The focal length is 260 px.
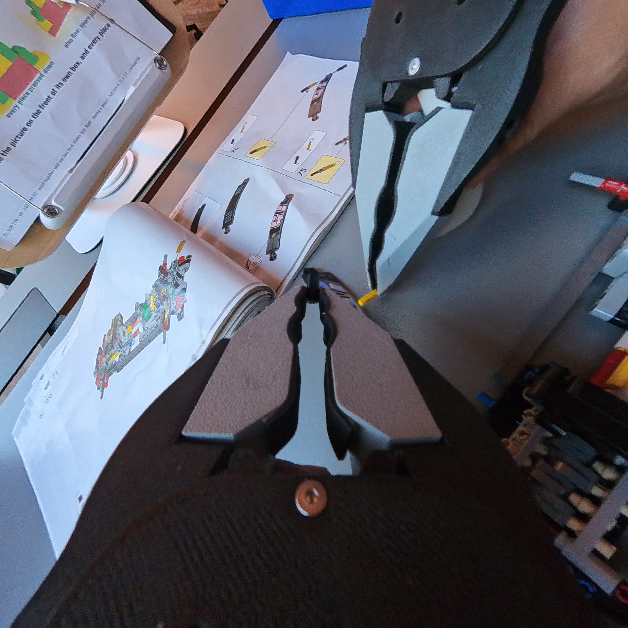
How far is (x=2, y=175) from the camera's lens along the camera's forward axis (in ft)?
0.780

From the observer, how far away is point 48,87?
246 millimetres

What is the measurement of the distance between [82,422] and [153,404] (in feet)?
0.829

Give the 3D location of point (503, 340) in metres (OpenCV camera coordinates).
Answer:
(0.111, 0.015, 0.154)

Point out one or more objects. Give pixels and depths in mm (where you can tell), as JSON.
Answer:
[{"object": "small black pin", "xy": [310, 281]}, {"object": "panel", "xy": [336, 285]}, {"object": "yellow axle", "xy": [367, 297], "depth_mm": 180}]

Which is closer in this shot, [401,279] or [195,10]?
[401,279]

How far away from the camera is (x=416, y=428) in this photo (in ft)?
0.216

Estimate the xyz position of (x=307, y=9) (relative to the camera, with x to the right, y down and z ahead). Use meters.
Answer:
(-0.009, -0.393, 0.340)

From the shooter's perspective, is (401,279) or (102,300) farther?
(102,300)

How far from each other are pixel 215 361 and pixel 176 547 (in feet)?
0.159

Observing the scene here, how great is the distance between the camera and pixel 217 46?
41.2 centimetres

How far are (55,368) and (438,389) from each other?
1.247ft

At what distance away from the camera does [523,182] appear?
0.179 meters

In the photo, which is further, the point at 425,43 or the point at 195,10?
the point at 195,10

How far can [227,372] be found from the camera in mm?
81

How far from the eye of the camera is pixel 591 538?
95 mm

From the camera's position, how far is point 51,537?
218 millimetres

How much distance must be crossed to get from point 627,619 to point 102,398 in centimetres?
33.4
